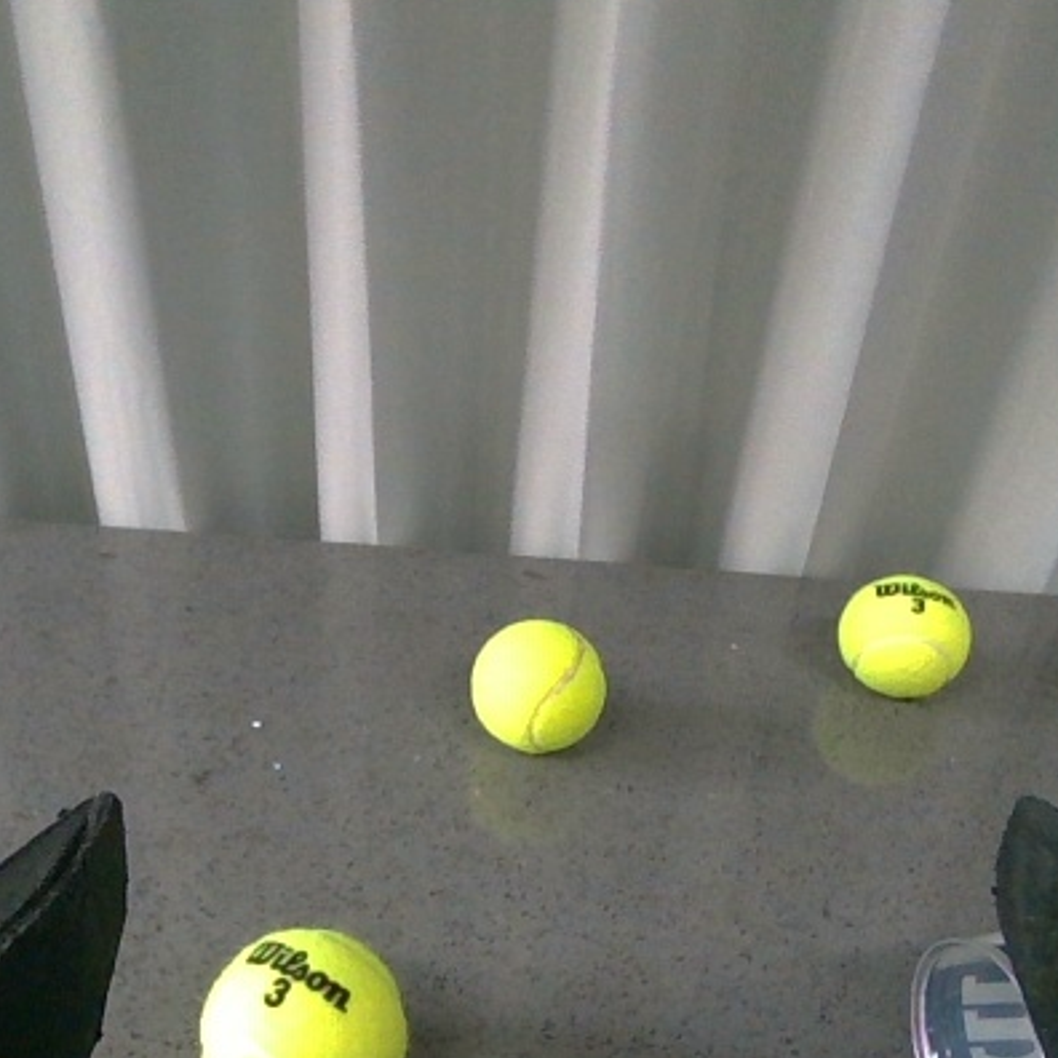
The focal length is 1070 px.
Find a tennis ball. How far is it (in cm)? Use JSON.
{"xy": [305, 1035], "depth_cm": 33.0}
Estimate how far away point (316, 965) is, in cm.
34.6
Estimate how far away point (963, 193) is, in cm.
59.4
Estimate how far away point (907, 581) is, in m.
0.594
